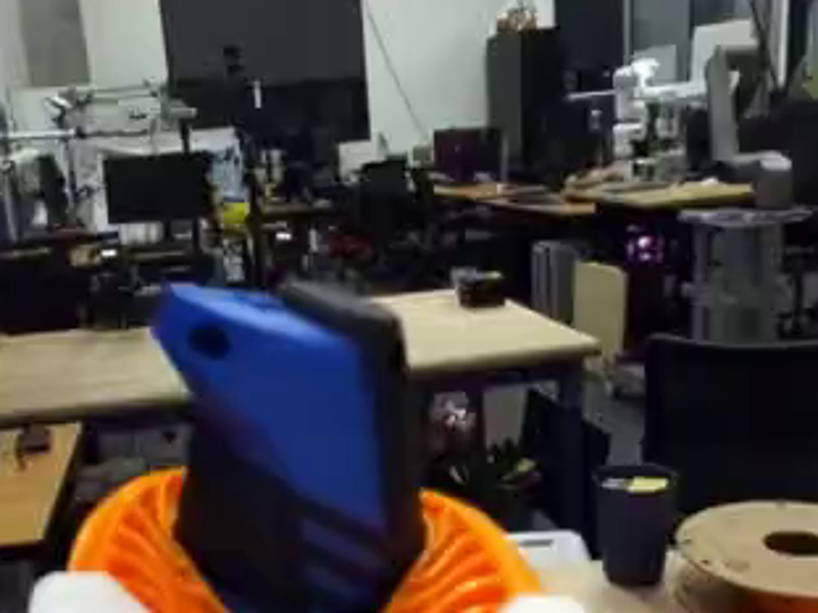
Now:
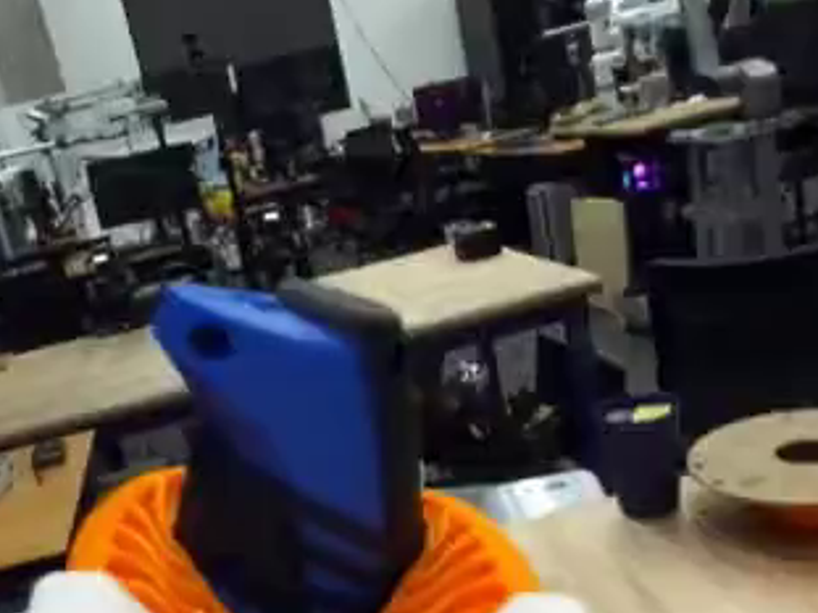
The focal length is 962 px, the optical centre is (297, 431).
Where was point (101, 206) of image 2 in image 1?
[111, 201]
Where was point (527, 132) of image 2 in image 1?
[540, 190]
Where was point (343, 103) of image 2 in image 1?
[363, 135]
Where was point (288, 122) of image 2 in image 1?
[306, 145]
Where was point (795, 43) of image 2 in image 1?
[812, 142]
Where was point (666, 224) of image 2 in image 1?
[665, 299]
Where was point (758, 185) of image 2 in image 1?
[760, 274]
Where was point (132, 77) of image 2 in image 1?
[159, 79]
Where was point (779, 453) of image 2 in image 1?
[767, 541]
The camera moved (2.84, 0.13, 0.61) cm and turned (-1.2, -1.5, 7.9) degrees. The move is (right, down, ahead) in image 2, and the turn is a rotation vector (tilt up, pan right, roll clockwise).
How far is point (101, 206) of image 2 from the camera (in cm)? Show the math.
In image 1: (111, 201)
Lens distortion: small
Without the rotation = (111, 201) rotated by (1.2, 1.5, -7.9) degrees = (105, 207)
Parallax in x = 105 - 101 = 4 px, too small to triangulate
Depth ≈ 528.2 cm
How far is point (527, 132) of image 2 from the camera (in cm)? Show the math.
In image 1: (540, 190)
Lens distortion: small
Without the rotation = (540, 190) rotated by (1.2, 1.5, -7.9) degrees = (531, 134)
Parallax in x = 531 - 527 = 4 px, too small to triangulate
Depth ≈ 571.9 cm
